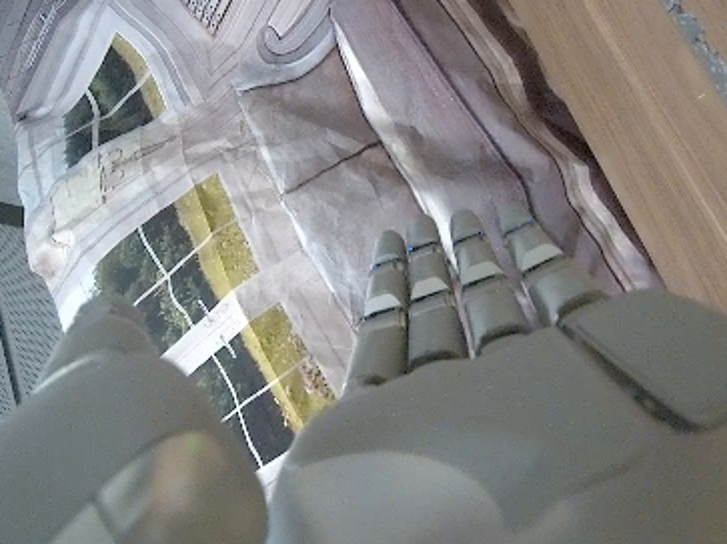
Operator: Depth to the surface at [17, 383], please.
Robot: Around 1384mm
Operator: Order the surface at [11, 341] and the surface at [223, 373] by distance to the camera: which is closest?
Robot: The surface at [223, 373]
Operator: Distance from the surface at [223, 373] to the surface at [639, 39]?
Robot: Around 548mm
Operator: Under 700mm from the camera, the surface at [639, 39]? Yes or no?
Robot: Yes
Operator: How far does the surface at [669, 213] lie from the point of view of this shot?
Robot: Around 393mm
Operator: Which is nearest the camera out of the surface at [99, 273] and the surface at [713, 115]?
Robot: The surface at [713, 115]
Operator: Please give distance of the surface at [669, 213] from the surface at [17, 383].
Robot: Around 1653mm
